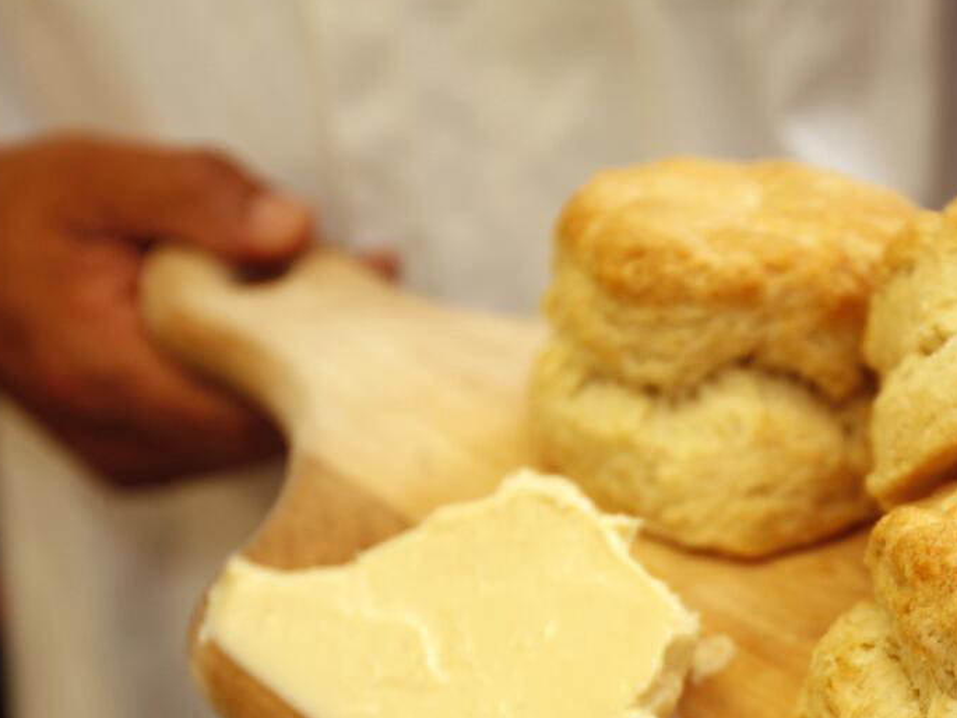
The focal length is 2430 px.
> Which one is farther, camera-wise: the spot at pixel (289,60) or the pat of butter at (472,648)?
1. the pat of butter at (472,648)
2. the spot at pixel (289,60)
2
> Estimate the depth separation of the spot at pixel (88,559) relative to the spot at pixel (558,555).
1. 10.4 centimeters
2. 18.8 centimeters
2
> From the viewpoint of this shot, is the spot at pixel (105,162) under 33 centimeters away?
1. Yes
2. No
2
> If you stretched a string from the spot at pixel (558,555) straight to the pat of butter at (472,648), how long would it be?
2.1 centimeters
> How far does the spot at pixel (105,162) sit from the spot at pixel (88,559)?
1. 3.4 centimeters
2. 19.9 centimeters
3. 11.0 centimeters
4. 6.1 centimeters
3
